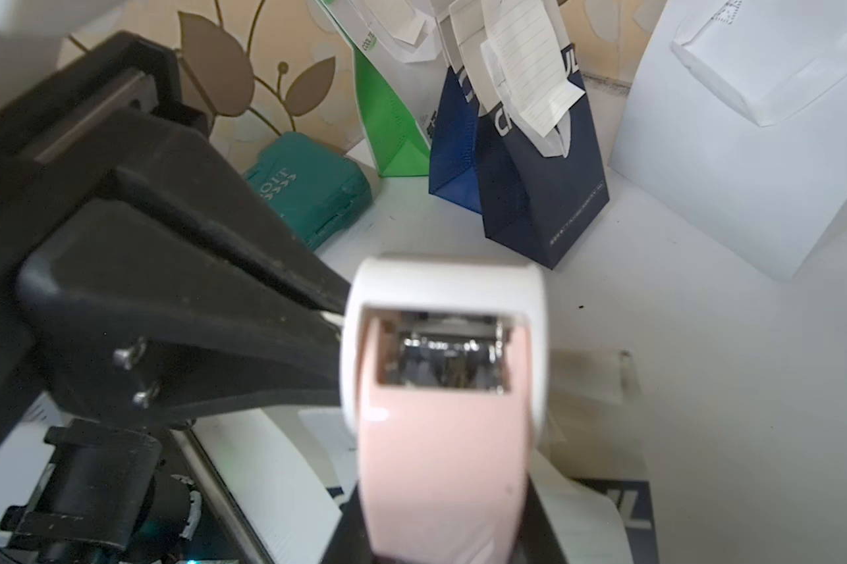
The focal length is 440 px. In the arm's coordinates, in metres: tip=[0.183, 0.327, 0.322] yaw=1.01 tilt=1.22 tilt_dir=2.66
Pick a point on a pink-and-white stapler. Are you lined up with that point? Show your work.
Pink-and-white stapler: pixel (443, 393)
Where the gripper would land if lowered straight down: (435, 485)
Offset right in the picture ≈ 0.010 m
Offset up in the picture ≈ 0.001 m
Picture right, in the arm's axes = (cos(yaw), sin(yaw)) = (cos(1.01), sin(1.01)) = (0.532, 0.847)
Picture up, in the arm's axes = (-sin(yaw), cos(yaw)) = (-0.847, 0.532)
Move = offset right × picture right + offset up × picture up = 0.010 × (0.532, 0.847) + 0.001 × (-0.847, 0.532) = (0.004, 0.009) m
Goal = tip + move = (0.183, 0.327) + (0.004, 0.009) = (0.187, 0.336) m
Length of the move = √(0.004² + 0.009²) = 0.010 m
Lined up (within 0.02 m)? 0.010 < 0.02, so yes
